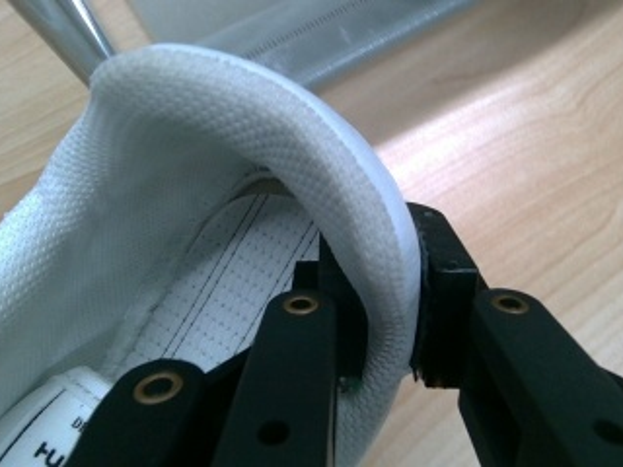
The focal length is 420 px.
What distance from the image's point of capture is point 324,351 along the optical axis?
6.4 cm

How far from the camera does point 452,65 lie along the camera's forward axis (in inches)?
7.78

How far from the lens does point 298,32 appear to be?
0.635ft

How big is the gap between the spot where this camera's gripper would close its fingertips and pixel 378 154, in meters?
0.09

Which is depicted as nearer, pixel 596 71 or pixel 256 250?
pixel 256 250

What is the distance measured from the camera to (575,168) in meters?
0.19

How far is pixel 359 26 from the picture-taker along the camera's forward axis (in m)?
0.19

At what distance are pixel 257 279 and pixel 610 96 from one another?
19.0 cm

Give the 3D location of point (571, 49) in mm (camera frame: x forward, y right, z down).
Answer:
(202, 130, -92)

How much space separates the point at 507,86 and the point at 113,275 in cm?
18.5

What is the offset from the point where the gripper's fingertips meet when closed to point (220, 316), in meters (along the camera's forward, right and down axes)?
(0.036, -0.047, 0.026)

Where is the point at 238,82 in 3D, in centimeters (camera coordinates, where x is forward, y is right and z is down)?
(7.8, -1.3, -2.7)

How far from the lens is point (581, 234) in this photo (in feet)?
0.59

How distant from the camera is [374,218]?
2.92 inches

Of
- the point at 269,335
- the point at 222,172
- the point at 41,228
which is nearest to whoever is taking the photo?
the point at 269,335

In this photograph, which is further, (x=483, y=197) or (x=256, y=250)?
(x=483, y=197)

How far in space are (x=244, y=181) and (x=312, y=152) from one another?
0.08 m

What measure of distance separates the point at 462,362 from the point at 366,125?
13.1 cm

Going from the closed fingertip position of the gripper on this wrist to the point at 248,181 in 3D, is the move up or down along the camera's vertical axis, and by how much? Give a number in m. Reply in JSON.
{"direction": "up", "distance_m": 0.020}

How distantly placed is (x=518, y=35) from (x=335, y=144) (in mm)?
180

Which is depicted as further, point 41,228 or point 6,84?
point 6,84

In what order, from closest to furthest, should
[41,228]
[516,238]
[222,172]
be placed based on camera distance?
[41,228] < [222,172] < [516,238]

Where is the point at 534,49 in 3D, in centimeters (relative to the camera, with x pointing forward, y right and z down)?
(20.1, 11.0, -9.1)

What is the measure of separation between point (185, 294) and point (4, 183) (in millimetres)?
95

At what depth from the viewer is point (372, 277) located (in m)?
0.08

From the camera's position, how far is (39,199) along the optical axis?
0.10 m

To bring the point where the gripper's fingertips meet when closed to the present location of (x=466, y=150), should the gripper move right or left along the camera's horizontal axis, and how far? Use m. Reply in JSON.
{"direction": "right", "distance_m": 0.054}
